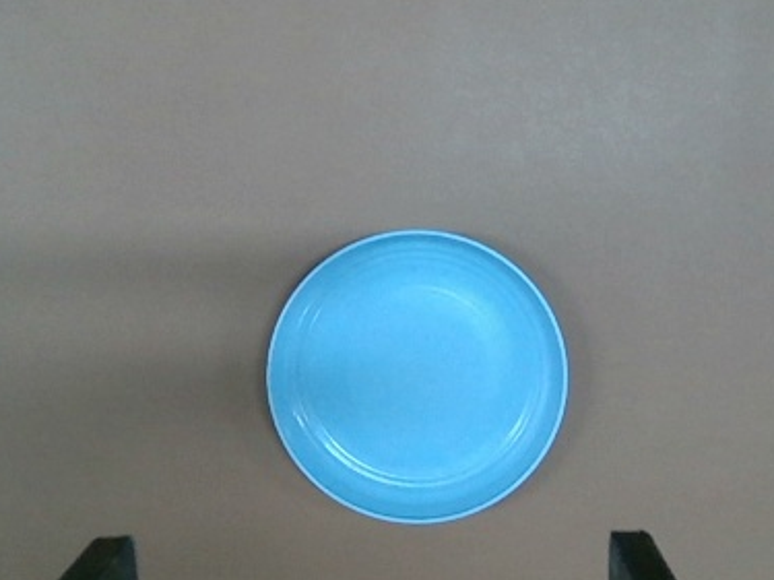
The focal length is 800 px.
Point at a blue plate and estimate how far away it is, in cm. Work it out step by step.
Pixel: (415, 362)
Opposite edges: (269, 377), (566, 377)
Size in pixels = 566 − 269 = 297 px
Actual size ≈ 19.5 cm
Distance from the camera = focal length × actual size / size in pixels = 800 × 19.5 / 297 = 52.5 cm
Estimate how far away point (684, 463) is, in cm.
55.0
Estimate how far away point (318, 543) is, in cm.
56.1
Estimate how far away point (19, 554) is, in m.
0.57
